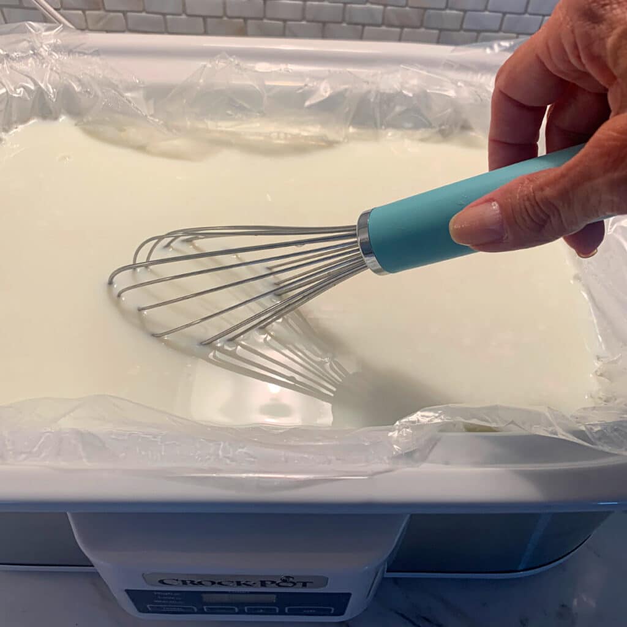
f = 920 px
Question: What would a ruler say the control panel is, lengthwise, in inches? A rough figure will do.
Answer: Roughly 4 in at its longest.

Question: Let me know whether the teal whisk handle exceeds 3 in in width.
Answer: no

